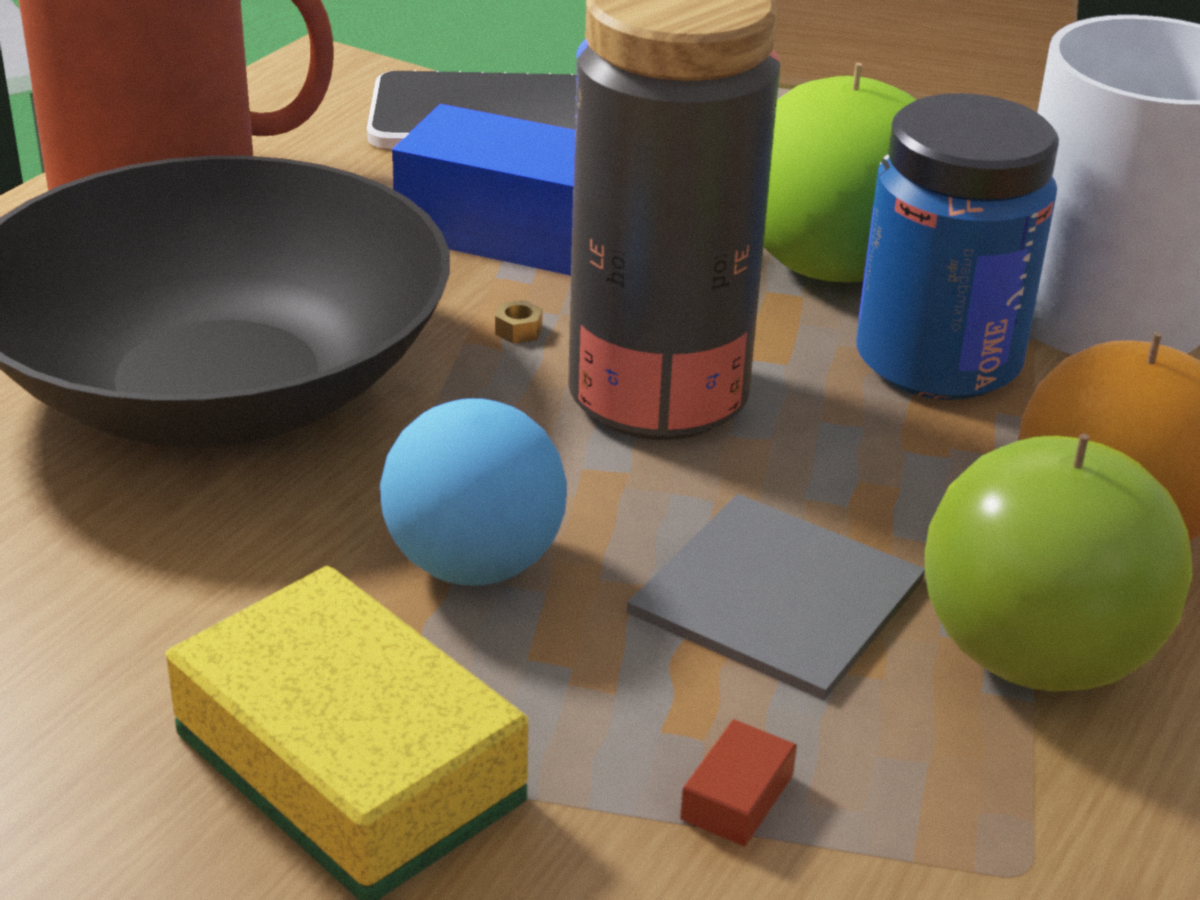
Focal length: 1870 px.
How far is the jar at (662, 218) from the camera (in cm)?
61.4
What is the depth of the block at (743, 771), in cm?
52.0
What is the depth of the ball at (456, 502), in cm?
55.6
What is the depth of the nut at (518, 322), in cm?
69.1
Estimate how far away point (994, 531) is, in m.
0.513
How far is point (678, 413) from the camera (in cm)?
63.1
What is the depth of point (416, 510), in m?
0.545
